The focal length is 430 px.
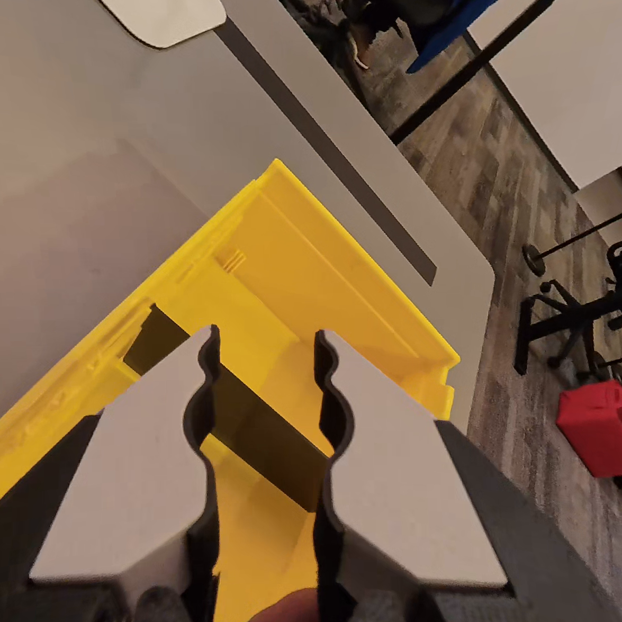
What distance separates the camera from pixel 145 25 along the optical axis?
44.2 cm

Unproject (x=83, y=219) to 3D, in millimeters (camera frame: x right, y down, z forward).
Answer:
(-169, -64, 309)

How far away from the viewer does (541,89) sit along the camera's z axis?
4207 mm

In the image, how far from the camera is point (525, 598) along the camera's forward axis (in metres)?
0.059

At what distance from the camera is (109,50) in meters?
0.401

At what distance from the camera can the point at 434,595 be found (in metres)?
0.058

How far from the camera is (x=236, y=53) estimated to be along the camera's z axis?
532 mm

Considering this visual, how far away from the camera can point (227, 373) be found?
0.248 meters

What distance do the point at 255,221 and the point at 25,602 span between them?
0.307 meters

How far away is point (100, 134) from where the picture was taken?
1.156 ft

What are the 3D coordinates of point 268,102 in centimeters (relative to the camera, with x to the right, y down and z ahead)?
(-5.6, -23.2, 53.4)

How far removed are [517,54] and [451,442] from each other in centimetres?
480.3

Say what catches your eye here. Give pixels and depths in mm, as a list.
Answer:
- yellow bin [337, 261]: 338 mm
- black divider [254, 421]: 269 mm

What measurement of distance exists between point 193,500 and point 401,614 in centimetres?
3.7
